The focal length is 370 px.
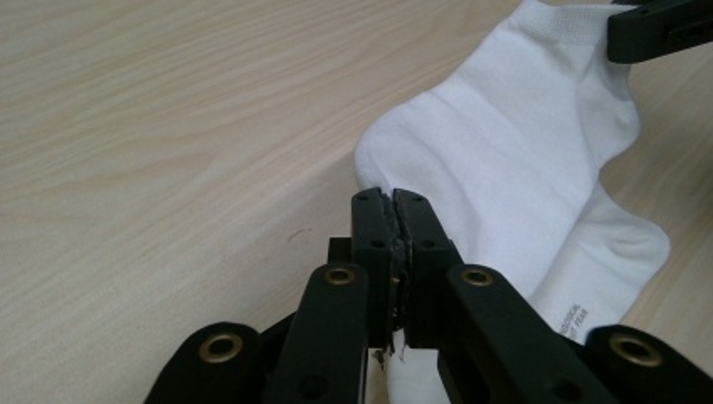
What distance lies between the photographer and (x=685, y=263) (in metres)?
0.196

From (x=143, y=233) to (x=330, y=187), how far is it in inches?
3.34

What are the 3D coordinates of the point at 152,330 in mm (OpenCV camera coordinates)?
(-77, 48, 136)

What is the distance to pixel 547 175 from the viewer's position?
13.2cm

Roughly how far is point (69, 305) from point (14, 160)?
76 mm

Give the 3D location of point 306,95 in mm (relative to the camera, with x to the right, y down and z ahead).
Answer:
(-29, -62, 212)

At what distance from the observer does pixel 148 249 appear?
0.151 meters

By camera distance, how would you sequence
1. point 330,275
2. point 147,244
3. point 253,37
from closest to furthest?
point 330,275, point 147,244, point 253,37

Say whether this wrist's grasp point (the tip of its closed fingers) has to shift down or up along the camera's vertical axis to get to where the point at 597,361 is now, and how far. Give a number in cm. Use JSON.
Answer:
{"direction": "down", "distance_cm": 1.7}

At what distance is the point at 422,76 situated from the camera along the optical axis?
239 millimetres

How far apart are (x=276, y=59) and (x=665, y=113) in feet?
0.912

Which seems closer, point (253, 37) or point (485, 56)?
point (485, 56)

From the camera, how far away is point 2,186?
0.154 m

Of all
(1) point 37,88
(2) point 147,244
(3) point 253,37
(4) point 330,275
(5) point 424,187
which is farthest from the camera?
(3) point 253,37

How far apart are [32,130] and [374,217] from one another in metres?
0.180

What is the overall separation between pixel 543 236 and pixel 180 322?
13.5cm

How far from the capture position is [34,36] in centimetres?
19.9

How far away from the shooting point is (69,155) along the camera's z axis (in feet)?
0.546

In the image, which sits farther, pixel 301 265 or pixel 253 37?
pixel 253 37

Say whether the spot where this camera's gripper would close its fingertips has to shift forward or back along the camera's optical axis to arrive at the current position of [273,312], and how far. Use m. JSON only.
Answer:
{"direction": "forward", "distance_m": 0.034}

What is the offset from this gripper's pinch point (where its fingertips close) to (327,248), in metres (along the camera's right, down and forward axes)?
(-0.023, 0.013, 0.051)

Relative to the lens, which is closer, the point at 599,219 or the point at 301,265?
the point at 301,265

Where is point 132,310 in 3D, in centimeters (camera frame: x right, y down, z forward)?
(-8.6, 4.1, 13.8)

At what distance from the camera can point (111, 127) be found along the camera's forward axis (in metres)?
0.178

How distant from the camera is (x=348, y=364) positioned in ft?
0.171

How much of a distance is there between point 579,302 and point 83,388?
0.673 ft

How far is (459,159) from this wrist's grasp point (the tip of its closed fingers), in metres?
0.036
